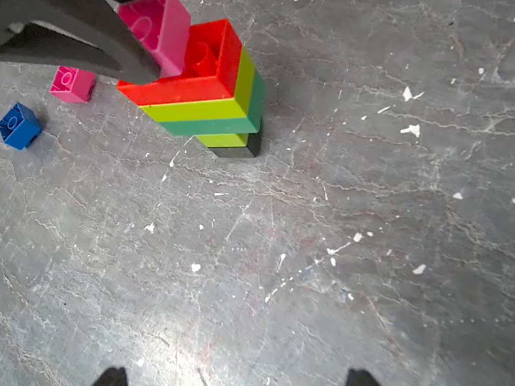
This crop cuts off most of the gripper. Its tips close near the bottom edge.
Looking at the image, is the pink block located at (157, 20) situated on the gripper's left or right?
left

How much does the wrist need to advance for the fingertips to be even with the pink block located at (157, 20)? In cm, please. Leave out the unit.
11.6

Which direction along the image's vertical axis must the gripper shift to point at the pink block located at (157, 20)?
up

